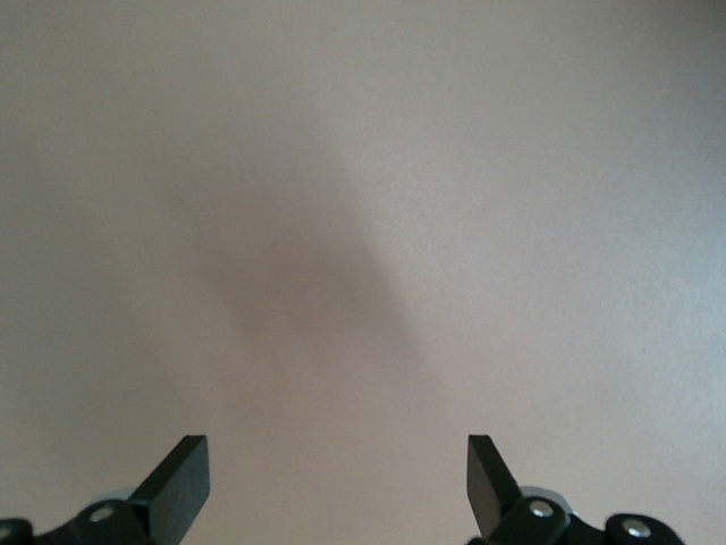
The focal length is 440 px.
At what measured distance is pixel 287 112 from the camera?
0.309 m

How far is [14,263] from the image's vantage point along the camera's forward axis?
1.069ft

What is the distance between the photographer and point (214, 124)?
1.018 feet

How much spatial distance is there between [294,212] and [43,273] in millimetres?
195

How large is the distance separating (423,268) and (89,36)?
0.285 m

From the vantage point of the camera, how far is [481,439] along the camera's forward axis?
5.61 inches

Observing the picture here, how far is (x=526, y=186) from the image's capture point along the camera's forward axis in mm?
316

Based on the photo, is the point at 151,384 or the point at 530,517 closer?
the point at 530,517

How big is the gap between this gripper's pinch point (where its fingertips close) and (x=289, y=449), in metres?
0.204

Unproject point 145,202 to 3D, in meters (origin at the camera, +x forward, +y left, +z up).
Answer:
(0.319, 0.161, 0.055)

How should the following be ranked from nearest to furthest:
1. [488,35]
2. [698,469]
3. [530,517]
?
[530,517], [488,35], [698,469]

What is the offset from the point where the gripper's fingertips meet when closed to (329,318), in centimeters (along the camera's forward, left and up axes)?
(16.7, 1.7, 3.1)

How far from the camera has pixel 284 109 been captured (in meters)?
0.309

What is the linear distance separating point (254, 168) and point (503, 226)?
7.26 inches

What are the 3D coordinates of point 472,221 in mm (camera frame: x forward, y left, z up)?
(320, -77, 40)

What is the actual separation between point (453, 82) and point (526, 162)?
0.077 meters

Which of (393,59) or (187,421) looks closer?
(393,59)

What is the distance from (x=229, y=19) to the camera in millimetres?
300

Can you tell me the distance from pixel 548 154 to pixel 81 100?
33.4cm

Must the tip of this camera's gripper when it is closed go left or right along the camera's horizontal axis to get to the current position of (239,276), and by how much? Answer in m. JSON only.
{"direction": "left", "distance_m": 0.084}

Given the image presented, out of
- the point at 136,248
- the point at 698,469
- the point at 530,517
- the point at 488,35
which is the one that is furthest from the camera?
the point at 698,469

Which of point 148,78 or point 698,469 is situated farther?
point 698,469

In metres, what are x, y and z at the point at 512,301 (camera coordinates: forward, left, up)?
(0.329, -0.109, -0.018)

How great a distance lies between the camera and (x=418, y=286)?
327 mm

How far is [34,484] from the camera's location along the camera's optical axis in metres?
0.353

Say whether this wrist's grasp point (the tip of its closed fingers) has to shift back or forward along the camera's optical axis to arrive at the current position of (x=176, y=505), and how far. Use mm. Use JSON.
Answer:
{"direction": "back", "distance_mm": 39}
